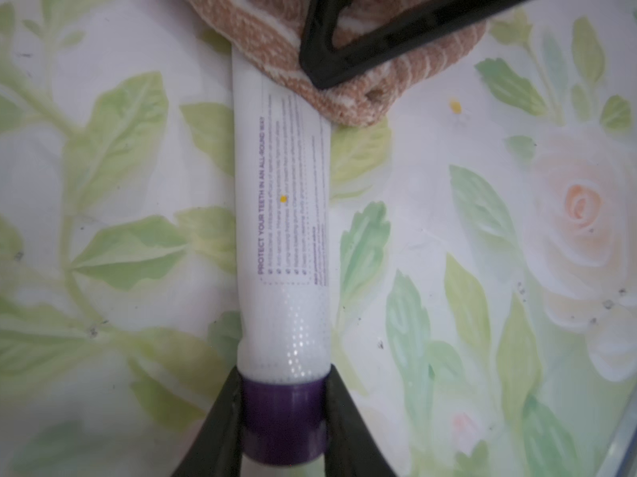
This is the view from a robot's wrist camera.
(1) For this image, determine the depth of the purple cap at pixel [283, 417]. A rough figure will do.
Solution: 77 mm
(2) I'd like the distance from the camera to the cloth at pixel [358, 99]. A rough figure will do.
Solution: 112 mm
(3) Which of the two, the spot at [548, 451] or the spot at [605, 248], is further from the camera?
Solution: the spot at [605, 248]
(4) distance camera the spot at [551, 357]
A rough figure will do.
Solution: 147 mm
